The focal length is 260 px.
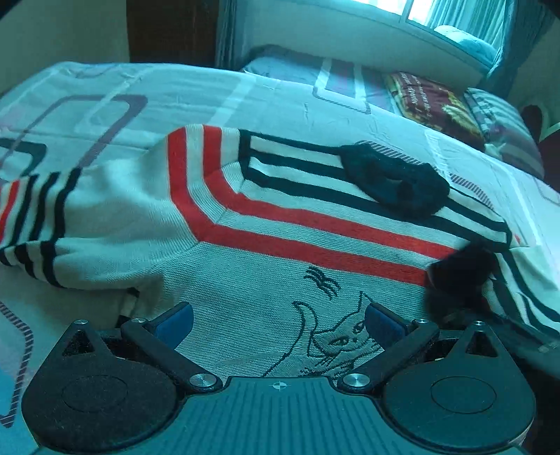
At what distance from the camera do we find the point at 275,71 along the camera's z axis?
1.12 metres

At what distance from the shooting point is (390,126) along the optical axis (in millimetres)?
390

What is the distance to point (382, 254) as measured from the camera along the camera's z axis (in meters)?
0.23

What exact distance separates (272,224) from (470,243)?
0.24 metres

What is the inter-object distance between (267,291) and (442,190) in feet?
0.89

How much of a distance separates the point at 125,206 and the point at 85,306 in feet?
0.31

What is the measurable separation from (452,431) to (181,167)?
271mm

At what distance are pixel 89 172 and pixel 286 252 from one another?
0.24 m

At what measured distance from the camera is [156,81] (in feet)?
1.24

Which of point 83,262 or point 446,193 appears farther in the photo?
point 446,193

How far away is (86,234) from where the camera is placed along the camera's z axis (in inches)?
7.35

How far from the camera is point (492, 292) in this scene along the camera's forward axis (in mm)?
213

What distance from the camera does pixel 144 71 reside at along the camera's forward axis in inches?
15.87

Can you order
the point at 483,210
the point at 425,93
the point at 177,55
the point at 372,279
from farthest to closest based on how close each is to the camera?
the point at 177,55 → the point at 425,93 → the point at 483,210 → the point at 372,279

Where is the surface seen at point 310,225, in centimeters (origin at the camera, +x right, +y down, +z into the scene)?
(2.5, -1.6, 23.7)

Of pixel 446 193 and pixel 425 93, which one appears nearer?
pixel 446 193

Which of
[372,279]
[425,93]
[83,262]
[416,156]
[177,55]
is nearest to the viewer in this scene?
[83,262]

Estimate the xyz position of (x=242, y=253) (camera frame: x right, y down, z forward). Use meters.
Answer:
(-0.032, 0.008, 0.207)

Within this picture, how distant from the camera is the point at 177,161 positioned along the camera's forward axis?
23.9 centimetres

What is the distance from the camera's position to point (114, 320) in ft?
0.53

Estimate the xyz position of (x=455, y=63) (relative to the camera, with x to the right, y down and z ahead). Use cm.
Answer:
(122.2, -127.6, 120.1)

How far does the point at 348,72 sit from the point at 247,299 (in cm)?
162.5

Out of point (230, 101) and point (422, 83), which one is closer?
point (230, 101)
